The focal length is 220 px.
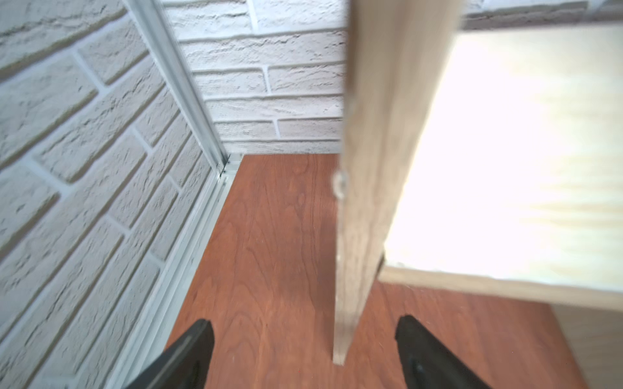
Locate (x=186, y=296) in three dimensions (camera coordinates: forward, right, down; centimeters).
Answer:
(31.6, -17.7, 13.6)

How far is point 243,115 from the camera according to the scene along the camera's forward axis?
452 millimetres

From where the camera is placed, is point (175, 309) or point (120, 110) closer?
point (120, 110)

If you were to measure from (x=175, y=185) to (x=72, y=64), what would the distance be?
20.3 centimetres

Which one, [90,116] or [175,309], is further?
[175,309]

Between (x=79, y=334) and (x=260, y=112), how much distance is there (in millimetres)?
404

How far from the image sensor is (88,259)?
267mm

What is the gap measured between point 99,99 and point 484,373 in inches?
20.98

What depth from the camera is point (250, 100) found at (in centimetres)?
42.5

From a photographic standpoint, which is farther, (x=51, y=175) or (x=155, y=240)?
(x=155, y=240)

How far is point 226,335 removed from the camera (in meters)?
0.275

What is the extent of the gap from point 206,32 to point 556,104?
1.419ft

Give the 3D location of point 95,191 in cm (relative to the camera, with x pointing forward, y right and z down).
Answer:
(27.1, -26.6, -0.7)

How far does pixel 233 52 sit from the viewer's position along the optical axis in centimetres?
36.7

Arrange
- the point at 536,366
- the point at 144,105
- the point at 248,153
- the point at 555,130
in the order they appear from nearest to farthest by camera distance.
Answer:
the point at 555,130 < the point at 536,366 < the point at 144,105 < the point at 248,153

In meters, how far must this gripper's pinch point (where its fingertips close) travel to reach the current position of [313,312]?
0.205

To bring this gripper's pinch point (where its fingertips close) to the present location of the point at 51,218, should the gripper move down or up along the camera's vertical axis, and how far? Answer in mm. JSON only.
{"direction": "up", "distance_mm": 29}

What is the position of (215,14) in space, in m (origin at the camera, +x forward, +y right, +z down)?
(0.332, -0.141, -0.261)

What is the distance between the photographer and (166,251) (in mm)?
383

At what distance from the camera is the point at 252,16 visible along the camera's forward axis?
327 millimetres

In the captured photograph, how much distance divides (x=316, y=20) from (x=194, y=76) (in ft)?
0.799

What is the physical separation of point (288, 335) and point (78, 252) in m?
0.266

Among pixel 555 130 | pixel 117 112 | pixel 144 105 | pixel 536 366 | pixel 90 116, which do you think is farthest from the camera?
pixel 144 105

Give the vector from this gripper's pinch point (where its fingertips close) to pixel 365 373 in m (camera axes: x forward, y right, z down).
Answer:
(0.141, 0.063, 0.130)

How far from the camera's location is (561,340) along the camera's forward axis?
23.6cm

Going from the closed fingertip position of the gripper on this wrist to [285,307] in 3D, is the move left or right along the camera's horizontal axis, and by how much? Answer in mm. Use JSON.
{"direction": "left", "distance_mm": 30}

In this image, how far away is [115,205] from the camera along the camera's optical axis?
0.973 ft
